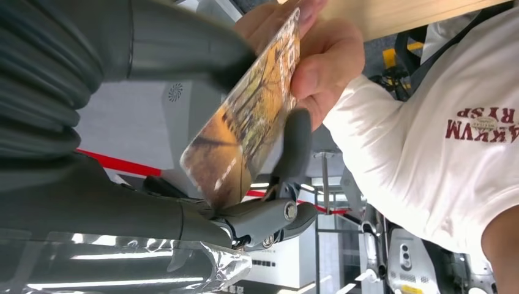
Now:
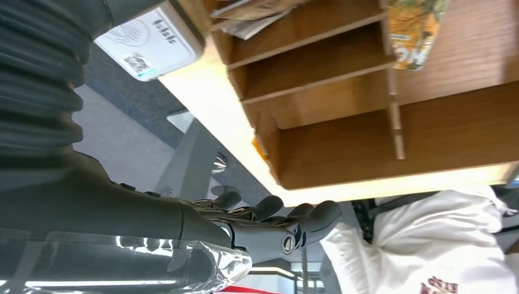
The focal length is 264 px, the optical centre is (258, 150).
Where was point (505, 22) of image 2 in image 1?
out of view
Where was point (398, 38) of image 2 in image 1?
out of view
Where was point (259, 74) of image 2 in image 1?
out of view
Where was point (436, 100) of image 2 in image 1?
out of view
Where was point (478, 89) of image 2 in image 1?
out of view
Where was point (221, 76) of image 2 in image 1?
out of view
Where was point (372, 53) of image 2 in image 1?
out of view
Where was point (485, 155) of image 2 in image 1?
out of view
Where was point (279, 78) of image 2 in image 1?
out of view
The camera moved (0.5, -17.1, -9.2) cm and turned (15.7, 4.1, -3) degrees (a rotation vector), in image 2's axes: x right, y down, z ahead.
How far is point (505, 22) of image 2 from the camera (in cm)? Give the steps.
Same point in image 1: out of view, so can't triangulate
Depth by eye: about 17.0 cm
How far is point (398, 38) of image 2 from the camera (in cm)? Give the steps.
Same point in image 1: out of view, so can't triangulate
Depth by eye: about 18.5 cm
